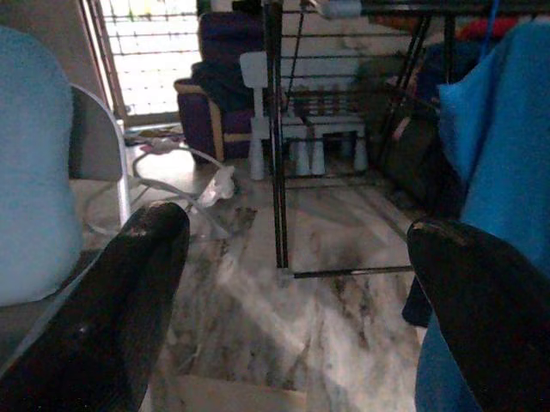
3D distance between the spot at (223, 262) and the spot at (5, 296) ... 72.9 cm
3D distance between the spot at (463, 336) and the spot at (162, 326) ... 6.8 cm
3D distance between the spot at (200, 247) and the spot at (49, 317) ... 130.5 cm
